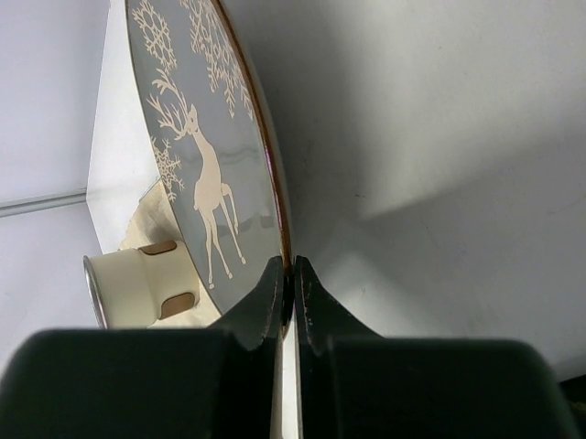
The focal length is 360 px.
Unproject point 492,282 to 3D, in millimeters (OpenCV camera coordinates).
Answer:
(60, 18, 108)

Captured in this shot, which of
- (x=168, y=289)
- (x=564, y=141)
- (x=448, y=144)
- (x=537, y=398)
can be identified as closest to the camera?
(x=537, y=398)

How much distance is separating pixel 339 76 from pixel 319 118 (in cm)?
1.9

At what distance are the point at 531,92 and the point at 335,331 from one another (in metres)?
0.076

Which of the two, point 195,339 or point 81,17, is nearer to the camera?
point 195,339

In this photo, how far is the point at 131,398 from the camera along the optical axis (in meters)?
0.031

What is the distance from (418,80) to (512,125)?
0.032m

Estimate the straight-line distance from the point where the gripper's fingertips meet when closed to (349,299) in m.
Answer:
0.034

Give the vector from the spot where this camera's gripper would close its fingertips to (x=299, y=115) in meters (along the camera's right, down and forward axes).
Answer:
(0.004, -0.065, 0.005)

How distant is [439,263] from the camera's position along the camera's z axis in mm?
121

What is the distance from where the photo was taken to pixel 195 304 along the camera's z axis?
324mm

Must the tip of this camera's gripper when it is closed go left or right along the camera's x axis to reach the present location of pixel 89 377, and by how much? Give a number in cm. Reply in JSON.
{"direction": "left", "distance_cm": 1.7}

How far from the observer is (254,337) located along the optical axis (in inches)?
2.75

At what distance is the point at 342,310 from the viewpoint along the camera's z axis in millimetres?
90

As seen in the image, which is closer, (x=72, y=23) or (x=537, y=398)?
(x=537, y=398)

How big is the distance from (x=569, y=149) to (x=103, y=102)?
0.533 meters

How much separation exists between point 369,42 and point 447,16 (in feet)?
0.090

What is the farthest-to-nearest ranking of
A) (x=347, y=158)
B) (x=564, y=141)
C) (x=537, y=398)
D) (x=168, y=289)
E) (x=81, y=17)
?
1. (x=81, y=17)
2. (x=168, y=289)
3. (x=347, y=158)
4. (x=564, y=141)
5. (x=537, y=398)

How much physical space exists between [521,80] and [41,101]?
63.2 centimetres

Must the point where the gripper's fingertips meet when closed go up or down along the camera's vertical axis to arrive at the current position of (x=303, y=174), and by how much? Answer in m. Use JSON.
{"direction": "up", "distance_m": 0.040}

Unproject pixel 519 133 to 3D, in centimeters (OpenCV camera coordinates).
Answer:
(5.9, -2.4, 9.2)

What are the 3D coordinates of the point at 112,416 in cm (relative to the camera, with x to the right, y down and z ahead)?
(-1.5, 1.6, 3.0)

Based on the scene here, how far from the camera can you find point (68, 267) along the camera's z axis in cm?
91.7

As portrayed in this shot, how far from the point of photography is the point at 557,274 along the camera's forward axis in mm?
94

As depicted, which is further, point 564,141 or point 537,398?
point 564,141

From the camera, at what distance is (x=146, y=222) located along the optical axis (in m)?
0.350

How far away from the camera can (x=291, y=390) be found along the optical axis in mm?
234
